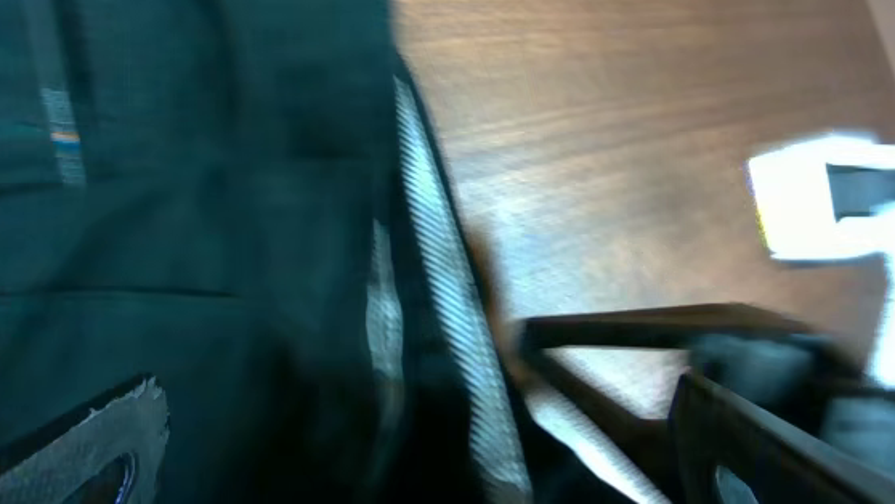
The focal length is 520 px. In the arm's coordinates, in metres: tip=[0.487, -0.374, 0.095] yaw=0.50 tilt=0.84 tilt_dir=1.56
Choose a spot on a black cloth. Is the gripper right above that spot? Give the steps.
Black cloth: pixel (167, 264)
Going straight down, the gripper lands at: (280, 375)
Error right in the image ≈ -0.040 m
Error up in the image ≈ 0.037 m
Image right, in the arm's axes = (cos(yaw), sin(yaw)) = (cos(0.50), sin(0.50)) = (0.878, 0.479)
Image up, in the arm's axes = (-sin(yaw), cos(yaw)) = (-0.479, 0.878)
Move = error right × image right + error up × image up = -0.040 × (0.878, 0.479) + 0.037 × (-0.479, 0.878) = (-0.053, 0.013) m
New position = tip + move = (0.487, -0.374) + (-0.053, 0.013) = (0.434, -0.361) m
Distance to move = √((-0.053)² + 0.013²) = 0.055 m
Lined up (within 0.02 m)? 0.055 ≥ 0.02, so no
